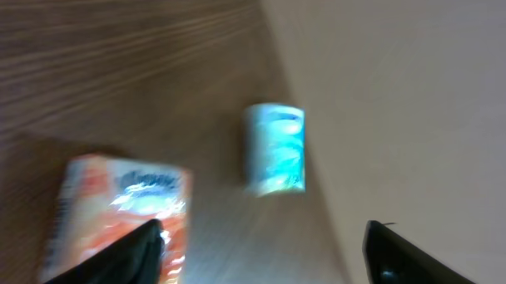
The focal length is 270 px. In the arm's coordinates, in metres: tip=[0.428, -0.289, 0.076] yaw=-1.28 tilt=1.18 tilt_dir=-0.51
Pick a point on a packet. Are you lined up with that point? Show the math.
Packet: pixel (119, 193)
Going straight down, the gripper lands at: (118, 224)
Gap right in the image ~ -0.013 m
Gap up in the image ~ 0.014 m
Image right, in the arm's axes = (cos(yaw), sin(yaw)) = (cos(-1.28), sin(-1.28)) = (0.287, -0.958)
Image up, in the arm's axes = (-sin(yaw), cos(yaw)) = (0.958, 0.287)
Move = gap right * image right + gap up * image up = -0.013 * (0.287, -0.958) + 0.014 * (0.958, 0.287) = (0.010, 0.016) m
Goal = tip + move = (0.428, -0.289) + (0.010, 0.016) = (0.438, -0.273) m
Distance to move = sqrt(0.010**2 + 0.016**2) = 0.019 m
Lined up (within 0.02 m)? 0.019 < 0.02, so yes
